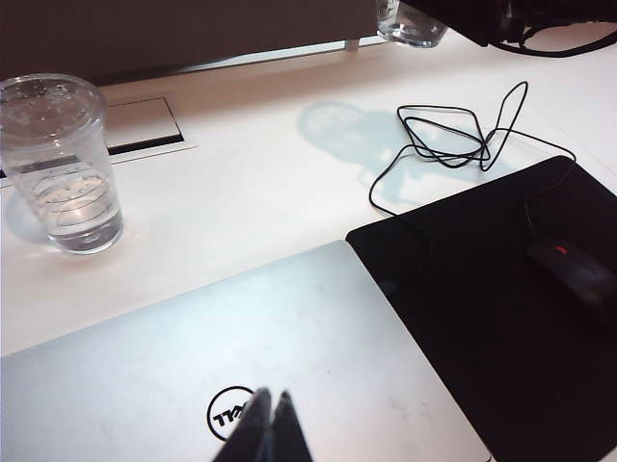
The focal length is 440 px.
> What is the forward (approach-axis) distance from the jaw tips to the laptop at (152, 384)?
approximately 0.173 meters
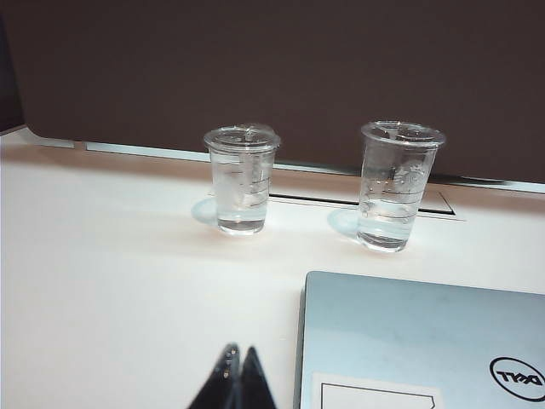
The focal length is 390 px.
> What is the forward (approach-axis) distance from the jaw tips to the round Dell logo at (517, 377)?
approximately 0.130 meters
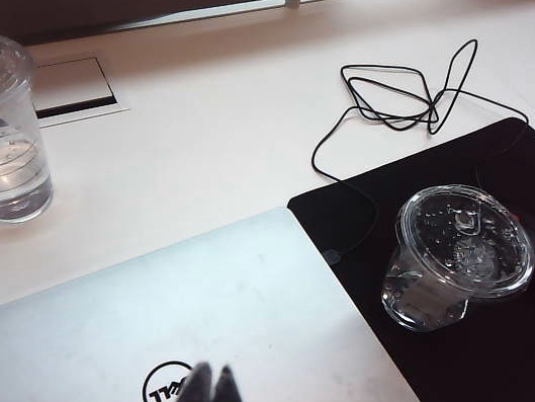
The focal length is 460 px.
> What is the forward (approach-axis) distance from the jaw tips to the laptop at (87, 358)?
approximately 0.173 meters
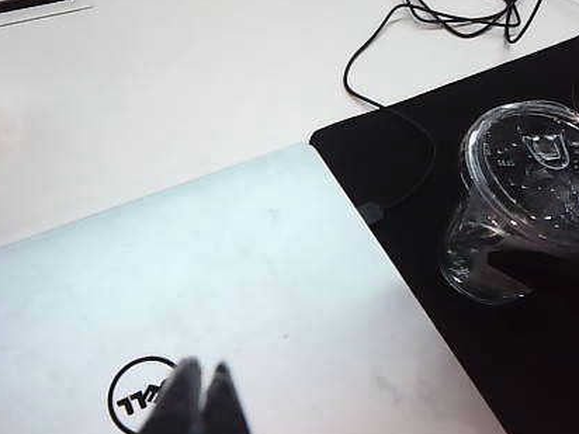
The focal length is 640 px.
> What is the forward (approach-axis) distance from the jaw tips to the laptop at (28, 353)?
approximately 0.173 meters
